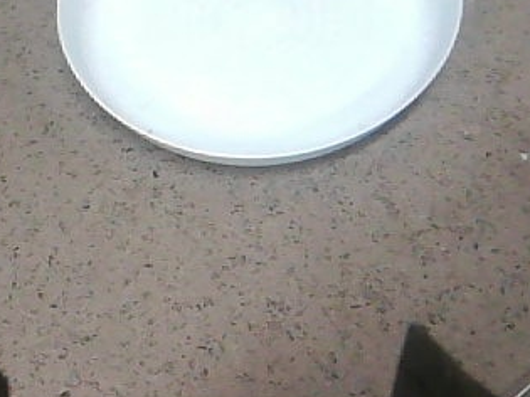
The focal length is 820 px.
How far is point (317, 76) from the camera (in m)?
0.371
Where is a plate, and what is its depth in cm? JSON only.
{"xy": [259, 4], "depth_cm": 39.5}
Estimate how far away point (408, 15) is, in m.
0.382
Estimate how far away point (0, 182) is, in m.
0.362
